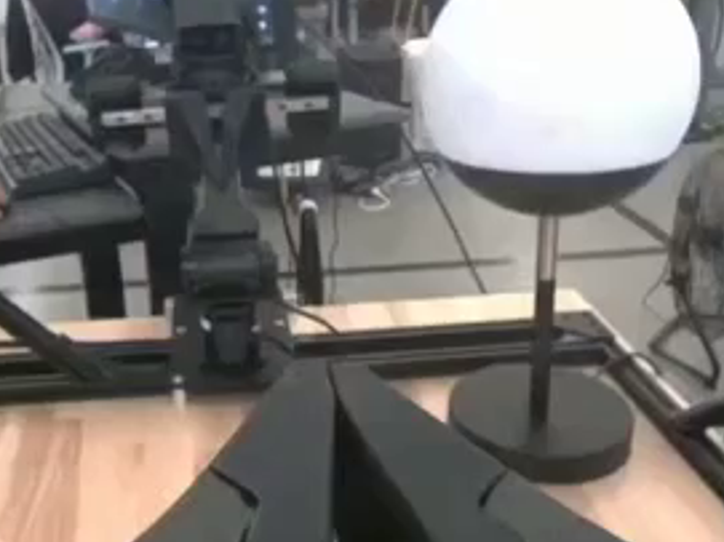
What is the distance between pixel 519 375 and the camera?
32.26 inches

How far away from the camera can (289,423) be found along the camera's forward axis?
8.7 cm

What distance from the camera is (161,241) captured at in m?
1.155

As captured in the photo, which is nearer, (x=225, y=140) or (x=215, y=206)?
(x=225, y=140)

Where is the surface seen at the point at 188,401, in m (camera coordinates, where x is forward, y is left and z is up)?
(0.823, 0.168, -0.125)

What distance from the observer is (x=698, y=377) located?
257.1 centimetres

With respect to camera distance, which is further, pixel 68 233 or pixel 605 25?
pixel 68 233

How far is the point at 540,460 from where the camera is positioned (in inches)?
27.83

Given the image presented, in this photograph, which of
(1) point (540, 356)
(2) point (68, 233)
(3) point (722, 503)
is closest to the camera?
(3) point (722, 503)

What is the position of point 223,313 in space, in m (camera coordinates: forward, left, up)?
(0.828, 0.136, -0.041)

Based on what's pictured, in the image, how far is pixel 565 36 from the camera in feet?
1.951

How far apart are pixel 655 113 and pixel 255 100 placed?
0.899ft

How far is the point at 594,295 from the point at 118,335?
2369 millimetres

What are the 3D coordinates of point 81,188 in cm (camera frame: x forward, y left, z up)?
(121.1, 40.7, 12.0)

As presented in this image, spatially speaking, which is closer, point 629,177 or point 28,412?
point 629,177

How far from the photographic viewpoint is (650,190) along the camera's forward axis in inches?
158.54

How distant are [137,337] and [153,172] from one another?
0.926 ft

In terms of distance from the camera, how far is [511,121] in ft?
2.005

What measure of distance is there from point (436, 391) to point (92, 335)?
0.380m

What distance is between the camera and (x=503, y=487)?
0.246ft

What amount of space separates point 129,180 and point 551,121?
2.363ft

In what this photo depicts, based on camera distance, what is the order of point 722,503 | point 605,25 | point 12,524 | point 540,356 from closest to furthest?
point 605,25 < point 12,524 < point 722,503 < point 540,356

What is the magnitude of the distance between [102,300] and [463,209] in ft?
8.596
